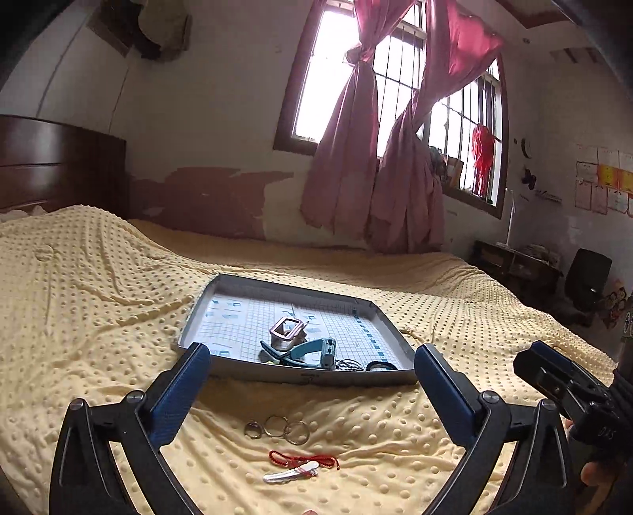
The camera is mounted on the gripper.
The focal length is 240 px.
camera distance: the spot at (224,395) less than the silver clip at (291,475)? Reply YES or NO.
NO
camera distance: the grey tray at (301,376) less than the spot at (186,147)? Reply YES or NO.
YES
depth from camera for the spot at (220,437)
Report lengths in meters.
0.199 meters
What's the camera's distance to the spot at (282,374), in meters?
0.276 meters
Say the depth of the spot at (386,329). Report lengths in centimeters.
46.6 centimeters
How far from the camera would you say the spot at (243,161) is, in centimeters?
113.3 centimeters
